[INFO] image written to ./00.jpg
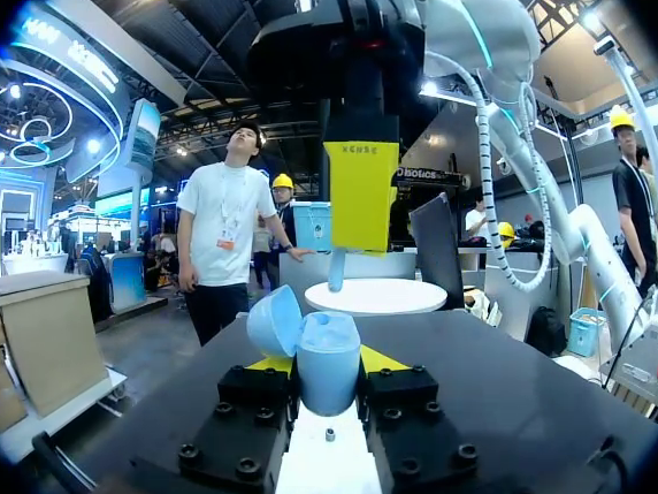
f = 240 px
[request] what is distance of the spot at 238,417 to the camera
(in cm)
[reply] 6.0
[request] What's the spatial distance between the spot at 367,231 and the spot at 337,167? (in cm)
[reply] 2.5
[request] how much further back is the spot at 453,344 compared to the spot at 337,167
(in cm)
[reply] 34.6
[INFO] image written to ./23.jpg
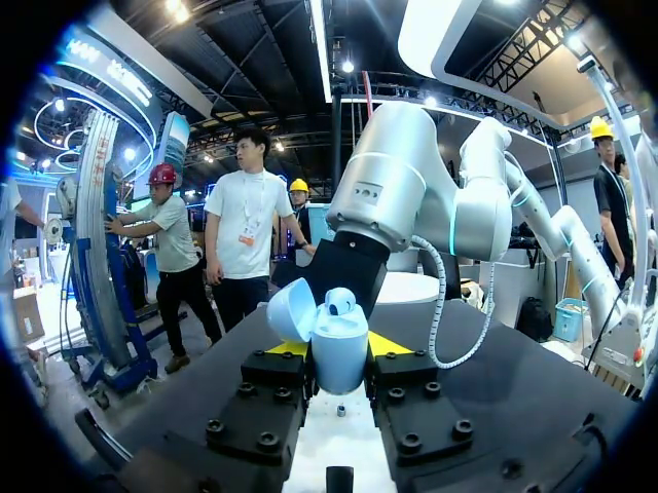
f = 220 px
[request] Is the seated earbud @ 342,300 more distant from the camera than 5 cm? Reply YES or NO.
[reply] YES.
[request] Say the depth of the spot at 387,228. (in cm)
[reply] 18.9
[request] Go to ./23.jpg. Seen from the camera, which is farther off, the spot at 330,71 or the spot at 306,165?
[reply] spot at 306,165
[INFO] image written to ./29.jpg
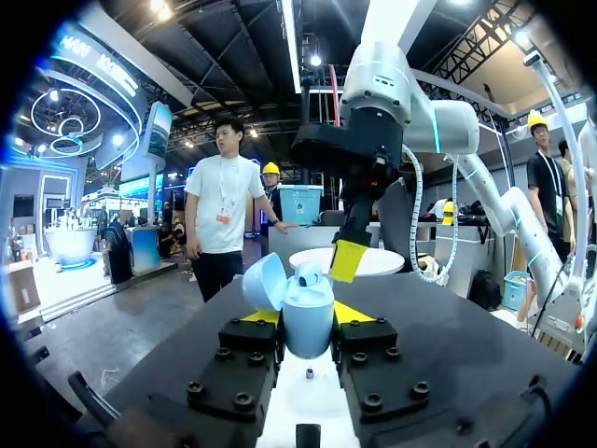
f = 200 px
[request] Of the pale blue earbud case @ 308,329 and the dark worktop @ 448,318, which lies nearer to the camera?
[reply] pale blue earbud case
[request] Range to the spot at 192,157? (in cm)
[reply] 552.2
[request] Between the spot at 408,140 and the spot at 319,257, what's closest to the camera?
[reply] spot at 408,140
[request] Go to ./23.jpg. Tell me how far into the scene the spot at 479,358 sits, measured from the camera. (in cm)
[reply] 29.3
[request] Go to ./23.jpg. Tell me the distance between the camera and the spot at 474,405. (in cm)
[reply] 18.3
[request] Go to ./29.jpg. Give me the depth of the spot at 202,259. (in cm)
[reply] 102.4
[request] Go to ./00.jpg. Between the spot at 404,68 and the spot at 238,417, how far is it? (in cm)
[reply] 16.1
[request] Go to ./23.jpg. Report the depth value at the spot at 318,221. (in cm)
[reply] 154.6
